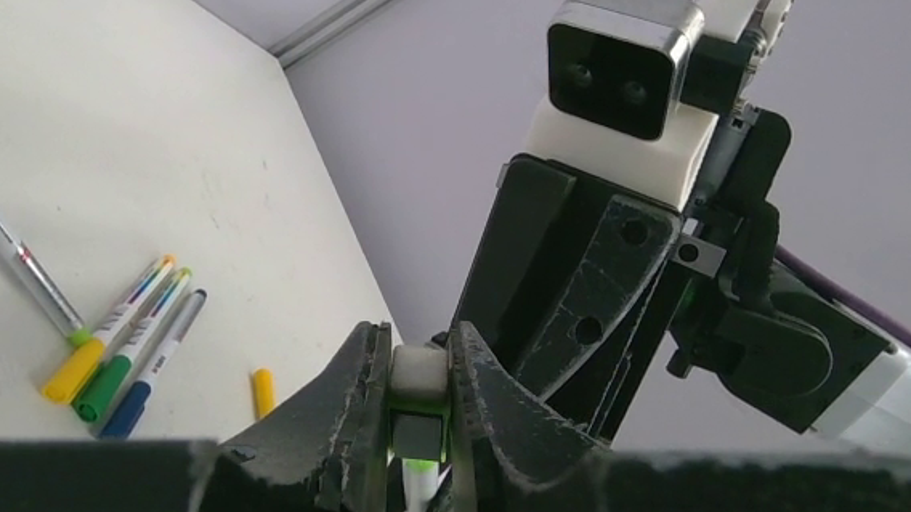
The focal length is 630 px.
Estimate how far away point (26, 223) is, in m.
0.330
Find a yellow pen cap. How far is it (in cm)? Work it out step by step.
Position in the image: (72, 374)
Opposite edges: (52, 400), (100, 340)
Apparent size = sqrt((100 - 52)^2 + (400 - 340)^2) = 77 px
Actual size: about 3.9 cm
Distance = focal length * actual size / apparent size = 630 * 3.9 / 77 = 31.9 cm
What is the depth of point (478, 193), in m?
0.773
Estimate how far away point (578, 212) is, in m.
0.204
